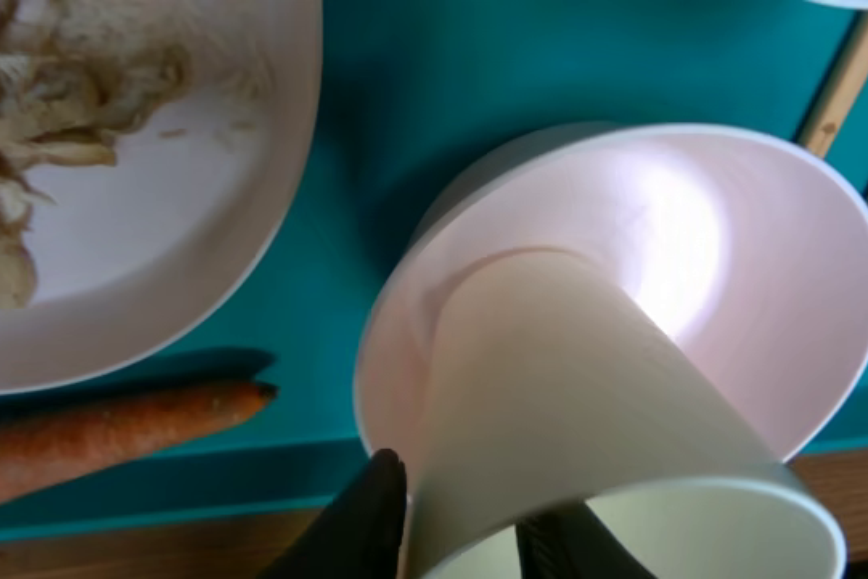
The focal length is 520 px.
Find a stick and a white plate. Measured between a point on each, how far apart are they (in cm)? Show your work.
Stick: at (844, 71), depth ≈ 12.9 cm
White plate: at (148, 243), depth ≈ 13.2 cm
Gap across the image ≈ 18.0 cm
Depth gap = 13.2 - 12.9 = 0.3 cm
Distance = sqrt(gap across the image^2 + depth gap^2) = sqrt(18.0^2 + 0.3^2) = 18.0 cm
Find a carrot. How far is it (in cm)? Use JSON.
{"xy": [13, 455], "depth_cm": 14.4}
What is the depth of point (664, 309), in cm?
15.6
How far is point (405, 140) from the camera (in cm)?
13.0
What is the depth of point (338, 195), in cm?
13.6
